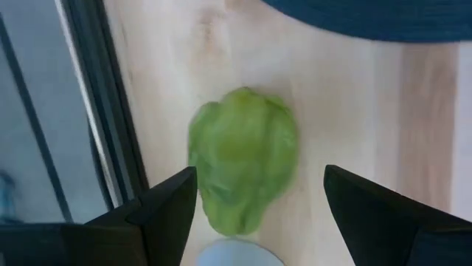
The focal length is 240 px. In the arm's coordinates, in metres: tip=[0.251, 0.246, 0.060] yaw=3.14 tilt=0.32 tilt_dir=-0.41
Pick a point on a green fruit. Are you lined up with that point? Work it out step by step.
Green fruit: at (243, 159)
Where the gripper would land: (267, 164)
Offset right in the image ≈ -0.012 m
Offset up in the image ≈ 0.003 m
Image right, in the arm's axes = (cos(yaw), sin(yaw)) = (cos(3.14), sin(3.14)) = (-1.000, 0.002)
Image up, in the arm's axes = (-sin(yaw), cos(yaw)) = (-0.002, -1.000)
Move = offset right × image right + offset up × image up = -0.012 × (-1.000, 0.002) + 0.003 × (-0.002, -1.000) = (0.012, -0.003) m
Goal = tip + move = (0.251, 0.246) + (0.012, -0.003) = (0.263, 0.243) m
Length of the move = √(0.012² + (-0.003)²) = 0.012 m
Lined up (within 0.02 m)? 0.012 < 0.02, so yes
